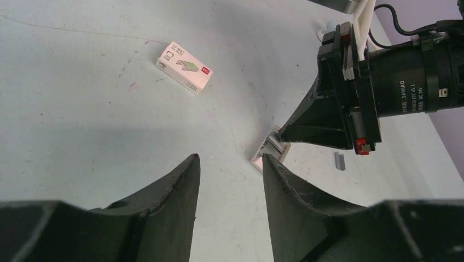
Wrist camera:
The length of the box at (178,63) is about five centimetres.
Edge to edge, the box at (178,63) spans three centimetres.
